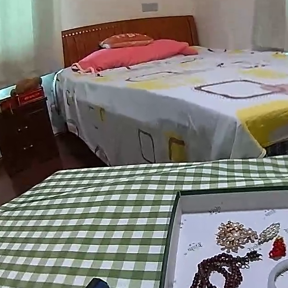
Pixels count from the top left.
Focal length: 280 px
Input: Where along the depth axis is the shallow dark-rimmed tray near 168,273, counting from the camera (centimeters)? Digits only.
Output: 26.5
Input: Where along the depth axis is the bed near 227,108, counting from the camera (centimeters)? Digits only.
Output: 61.4
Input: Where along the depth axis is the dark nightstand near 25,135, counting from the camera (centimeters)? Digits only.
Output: 202.0
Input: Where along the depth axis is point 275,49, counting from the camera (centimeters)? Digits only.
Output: 193.0
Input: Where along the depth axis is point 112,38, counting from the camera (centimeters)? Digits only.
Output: 226.3
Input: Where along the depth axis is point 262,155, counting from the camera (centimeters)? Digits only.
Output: 54.5
